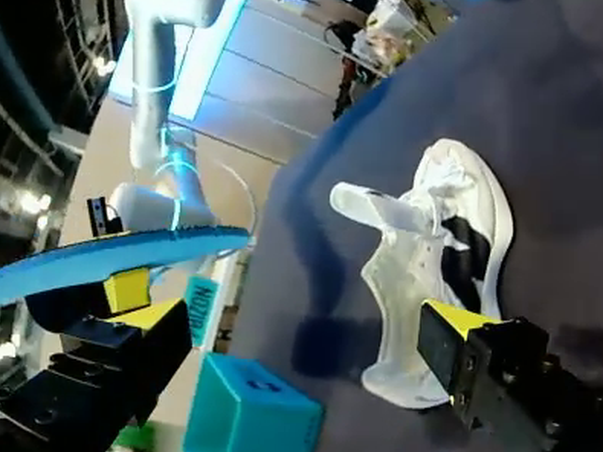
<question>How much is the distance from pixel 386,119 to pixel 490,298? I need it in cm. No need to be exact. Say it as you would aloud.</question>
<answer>forty-one centimetres</answer>
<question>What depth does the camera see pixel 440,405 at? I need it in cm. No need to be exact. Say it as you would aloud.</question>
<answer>twenty-nine centimetres</answer>
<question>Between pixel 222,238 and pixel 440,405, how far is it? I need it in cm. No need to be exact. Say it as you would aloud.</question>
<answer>twenty-nine centimetres</answer>
